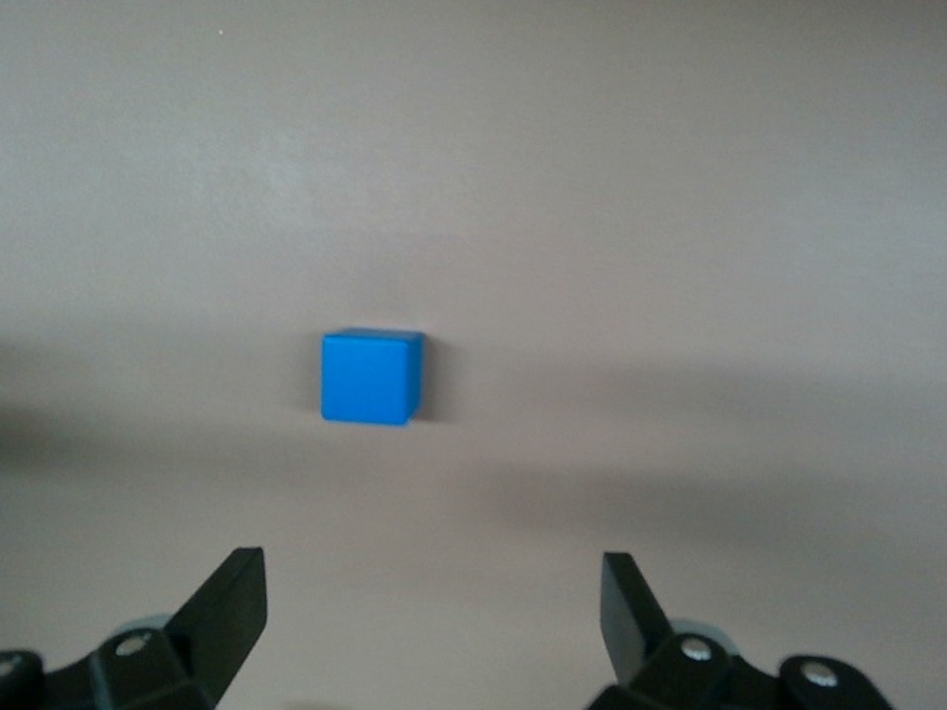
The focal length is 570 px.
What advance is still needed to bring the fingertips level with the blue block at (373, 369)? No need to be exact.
In the pointing direction, the distance still to close between the jaws and the blue block at (373, 369) is 17cm.
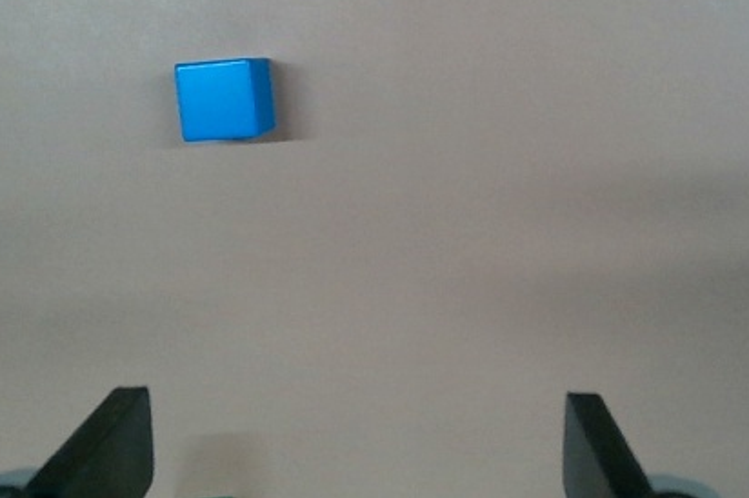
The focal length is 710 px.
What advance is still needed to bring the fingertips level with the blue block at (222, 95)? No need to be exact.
In the pointing direction, the distance still to close between the jaws and the blue block at (222, 95) is 29cm.
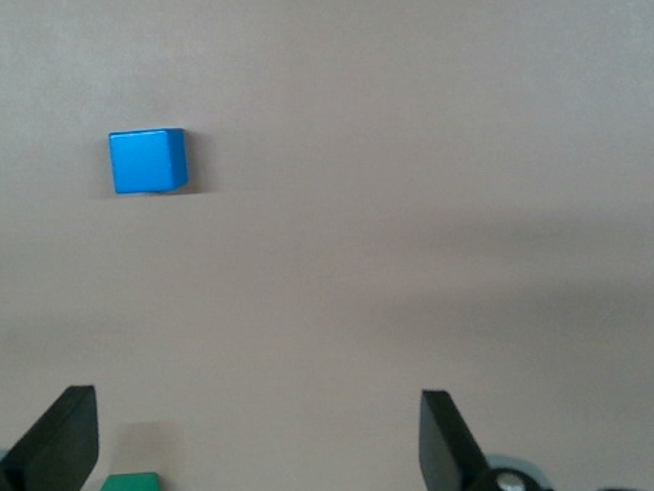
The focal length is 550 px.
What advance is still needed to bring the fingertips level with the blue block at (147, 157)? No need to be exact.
In the pointing direction, the distance still to close between the jaws and the blue block at (147, 157) is 29cm.
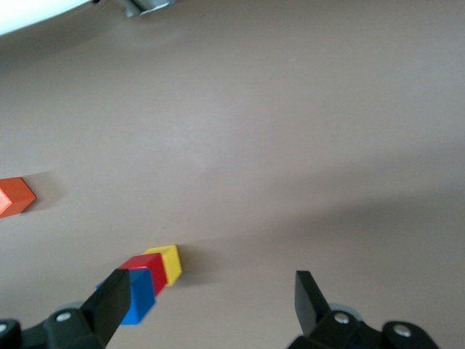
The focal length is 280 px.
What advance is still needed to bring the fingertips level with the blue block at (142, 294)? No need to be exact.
In the pointing direction, the distance still to close between the jaws and the blue block at (142, 294) is 17cm.
